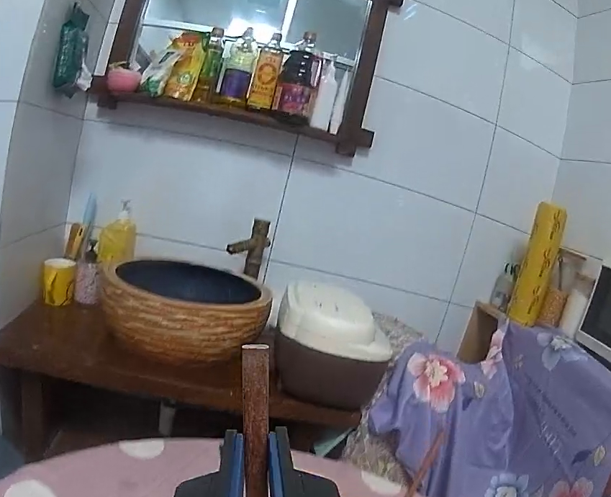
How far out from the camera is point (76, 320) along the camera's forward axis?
919 mm

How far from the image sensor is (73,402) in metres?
0.95

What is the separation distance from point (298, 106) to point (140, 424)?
2.926 feet

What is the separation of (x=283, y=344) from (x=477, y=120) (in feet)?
3.10

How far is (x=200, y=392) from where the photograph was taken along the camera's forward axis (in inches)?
30.59

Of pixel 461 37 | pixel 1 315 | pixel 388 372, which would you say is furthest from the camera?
pixel 461 37

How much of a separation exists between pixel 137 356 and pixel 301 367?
336mm

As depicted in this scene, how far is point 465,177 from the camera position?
51.08 inches

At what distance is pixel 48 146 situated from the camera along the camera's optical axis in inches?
35.11

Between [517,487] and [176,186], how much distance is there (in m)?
1.18

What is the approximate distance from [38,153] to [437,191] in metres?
1.08

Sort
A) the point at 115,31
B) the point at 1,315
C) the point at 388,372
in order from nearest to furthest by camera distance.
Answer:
the point at 1,315 < the point at 388,372 < the point at 115,31

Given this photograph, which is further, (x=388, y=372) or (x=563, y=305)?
(x=563, y=305)

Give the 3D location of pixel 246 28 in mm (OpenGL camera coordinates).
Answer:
(-141, 606, -1092)

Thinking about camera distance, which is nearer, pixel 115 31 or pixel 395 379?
pixel 395 379

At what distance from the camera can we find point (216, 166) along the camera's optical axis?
117.1 cm

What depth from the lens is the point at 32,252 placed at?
0.91 meters

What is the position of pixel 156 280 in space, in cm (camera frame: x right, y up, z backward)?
(-36.2, -7.2, -103.4)

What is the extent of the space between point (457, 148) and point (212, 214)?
0.75m

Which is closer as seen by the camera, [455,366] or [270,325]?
[455,366]

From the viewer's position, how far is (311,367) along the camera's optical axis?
796mm

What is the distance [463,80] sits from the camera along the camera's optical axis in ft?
4.08

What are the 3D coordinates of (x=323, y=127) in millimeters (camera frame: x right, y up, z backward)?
(51, 317, -1127)
